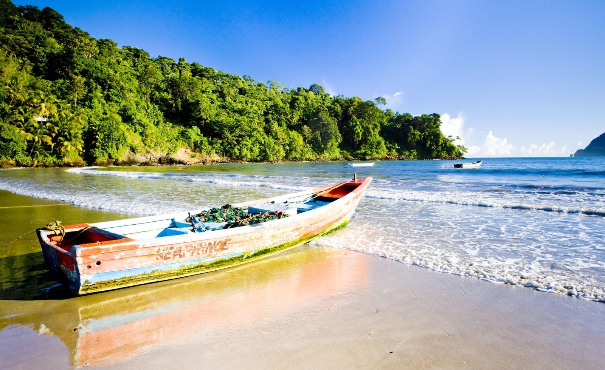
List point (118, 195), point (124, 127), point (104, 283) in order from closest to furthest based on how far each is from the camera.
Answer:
1. point (104, 283)
2. point (118, 195)
3. point (124, 127)

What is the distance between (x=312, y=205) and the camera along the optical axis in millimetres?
7156

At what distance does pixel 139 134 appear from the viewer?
39.9 m

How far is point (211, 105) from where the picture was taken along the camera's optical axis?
50.1 meters

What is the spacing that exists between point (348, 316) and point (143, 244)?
2442 mm

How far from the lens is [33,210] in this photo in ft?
29.0

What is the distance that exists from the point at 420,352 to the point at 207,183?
16683 mm

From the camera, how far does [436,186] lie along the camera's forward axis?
16.0m

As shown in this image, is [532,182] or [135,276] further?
[532,182]

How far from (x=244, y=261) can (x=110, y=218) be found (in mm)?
5375

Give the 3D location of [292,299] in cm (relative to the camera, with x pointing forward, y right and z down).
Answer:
(348, -12, 135)

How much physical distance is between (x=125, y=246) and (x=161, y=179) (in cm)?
1750

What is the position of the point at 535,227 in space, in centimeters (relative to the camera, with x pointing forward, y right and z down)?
(708, 560, 101)

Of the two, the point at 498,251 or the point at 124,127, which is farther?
the point at 124,127

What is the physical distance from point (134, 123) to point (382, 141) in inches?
2211

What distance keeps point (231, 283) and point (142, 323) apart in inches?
47.8

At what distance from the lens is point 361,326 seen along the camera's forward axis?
2.86 metres

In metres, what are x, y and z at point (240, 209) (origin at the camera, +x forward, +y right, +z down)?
(5.59, -1.18, 0.46)

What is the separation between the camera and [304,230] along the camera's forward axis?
532cm

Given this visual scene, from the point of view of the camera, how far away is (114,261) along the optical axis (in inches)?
128

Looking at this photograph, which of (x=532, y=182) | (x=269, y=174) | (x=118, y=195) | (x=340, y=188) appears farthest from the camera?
(x=269, y=174)

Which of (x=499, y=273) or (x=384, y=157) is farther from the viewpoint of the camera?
(x=384, y=157)

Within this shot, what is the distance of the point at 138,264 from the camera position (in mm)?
3453
